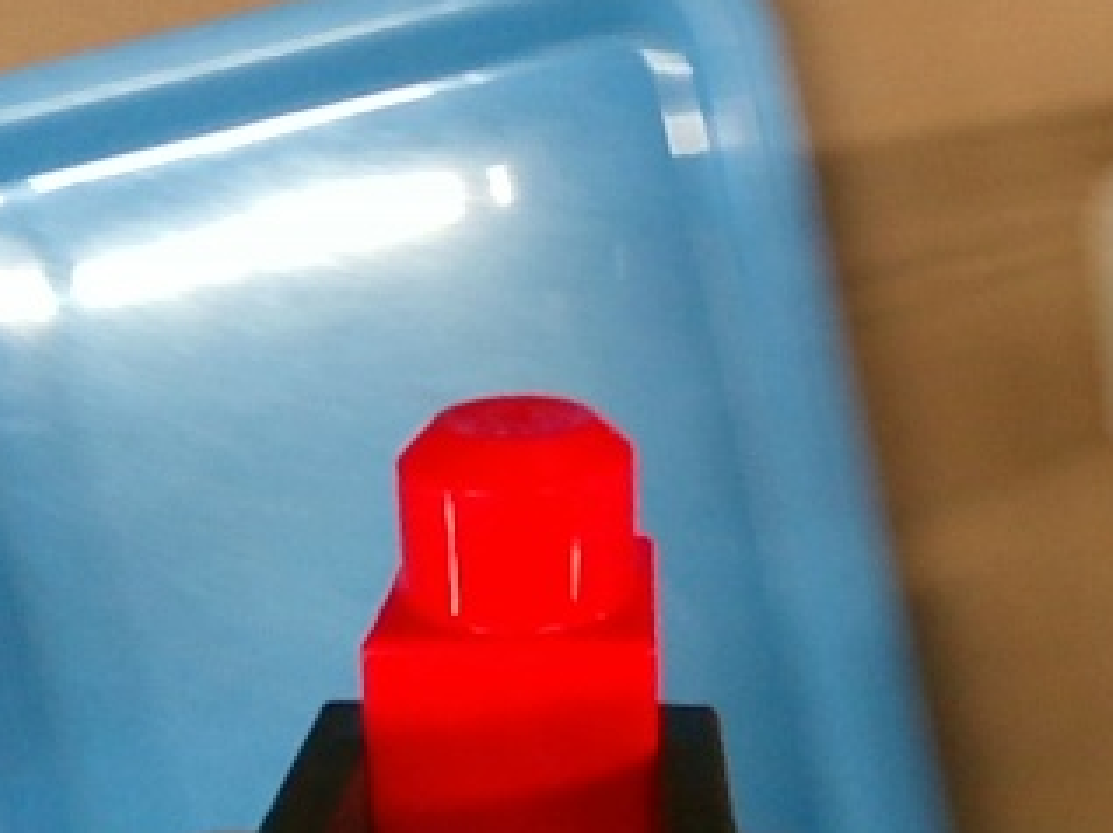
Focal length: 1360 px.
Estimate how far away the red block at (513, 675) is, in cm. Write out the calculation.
Real span ~ 3.0 cm
Endpoints: (365, 675), (656, 675)
Span in pixels = 656 - 365 = 291 px
Distance from the camera = focal length * real span / span in pixels = 1360 * 3.0 / 291 = 14.0 cm
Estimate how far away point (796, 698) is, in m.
0.37
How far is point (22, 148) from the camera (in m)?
0.36
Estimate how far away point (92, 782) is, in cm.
39.4
